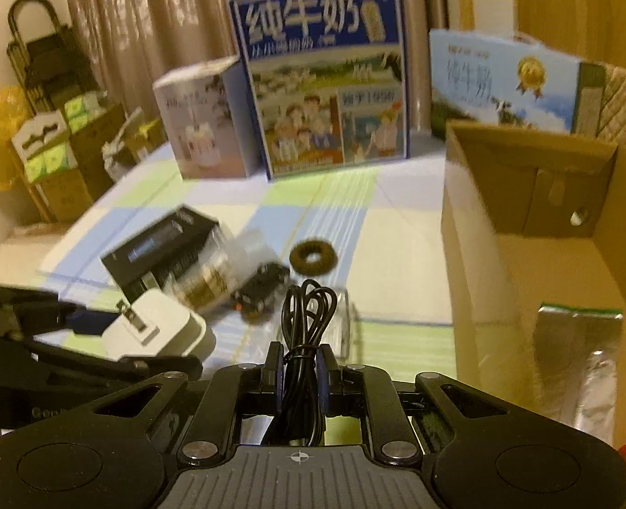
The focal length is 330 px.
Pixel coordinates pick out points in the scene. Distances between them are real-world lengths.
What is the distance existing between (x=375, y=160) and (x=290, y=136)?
135mm

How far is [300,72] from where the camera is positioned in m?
0.405

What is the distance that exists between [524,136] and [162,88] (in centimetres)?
48.5

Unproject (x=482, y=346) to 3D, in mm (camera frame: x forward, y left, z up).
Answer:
(160, -90, -48)

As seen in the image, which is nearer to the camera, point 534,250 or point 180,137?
point 534,250

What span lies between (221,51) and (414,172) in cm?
130.1

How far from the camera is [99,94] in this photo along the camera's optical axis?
3.839 feet

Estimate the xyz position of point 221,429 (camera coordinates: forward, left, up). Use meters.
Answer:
(0.061, 0.018, -0.035)

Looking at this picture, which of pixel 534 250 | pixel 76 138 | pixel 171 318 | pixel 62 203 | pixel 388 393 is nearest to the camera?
pixel 388 393

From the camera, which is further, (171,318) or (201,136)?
(201,136)

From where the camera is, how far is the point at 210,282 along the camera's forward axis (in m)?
0.299

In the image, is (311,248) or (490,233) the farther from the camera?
(311,248)

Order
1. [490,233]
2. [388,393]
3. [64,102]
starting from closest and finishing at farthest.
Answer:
1. [388,393]
2. [490,233]
3. [64,102]

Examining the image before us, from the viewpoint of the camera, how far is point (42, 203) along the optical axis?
1099 mm

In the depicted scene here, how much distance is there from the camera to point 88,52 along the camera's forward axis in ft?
4.541

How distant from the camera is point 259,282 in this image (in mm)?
313

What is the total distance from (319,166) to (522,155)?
11.56 inches

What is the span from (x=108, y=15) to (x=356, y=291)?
1.925 meters

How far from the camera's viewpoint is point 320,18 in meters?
0.361

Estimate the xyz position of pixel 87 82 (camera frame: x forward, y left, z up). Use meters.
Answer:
(1.463, 1.277, 1.013)

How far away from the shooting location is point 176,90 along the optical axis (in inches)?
17.30

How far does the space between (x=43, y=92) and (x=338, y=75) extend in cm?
170.5

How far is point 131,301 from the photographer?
0.309 m
